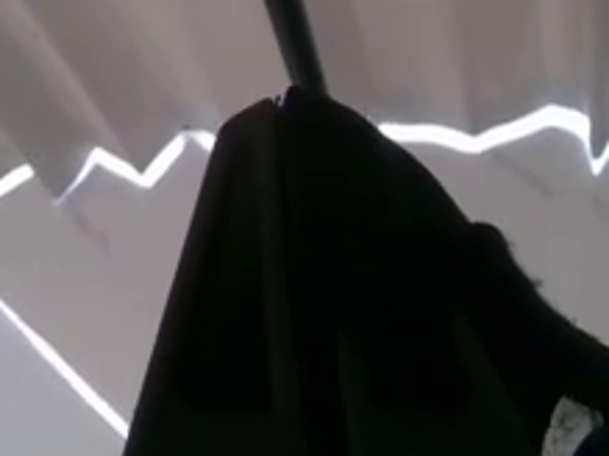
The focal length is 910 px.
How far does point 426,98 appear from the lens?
1.451 meters

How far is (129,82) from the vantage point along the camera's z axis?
1431 mm

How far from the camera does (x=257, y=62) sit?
136.4cm

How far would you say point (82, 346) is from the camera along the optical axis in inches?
57.34

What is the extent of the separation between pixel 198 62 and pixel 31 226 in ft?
1.510

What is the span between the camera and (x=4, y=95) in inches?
56.78

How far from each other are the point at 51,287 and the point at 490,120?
78.5 centimetres

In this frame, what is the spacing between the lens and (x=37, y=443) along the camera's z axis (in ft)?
4.558

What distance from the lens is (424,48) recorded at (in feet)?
4.444

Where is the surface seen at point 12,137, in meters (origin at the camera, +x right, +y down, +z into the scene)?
(-0.513, -0.158, 1.529)

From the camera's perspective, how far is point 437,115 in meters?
1.491

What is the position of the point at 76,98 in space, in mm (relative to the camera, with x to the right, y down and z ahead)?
(-383, -216, 1470)

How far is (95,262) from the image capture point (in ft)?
5.007

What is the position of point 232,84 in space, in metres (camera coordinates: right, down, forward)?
(-0.118, -0.229, 1.425)
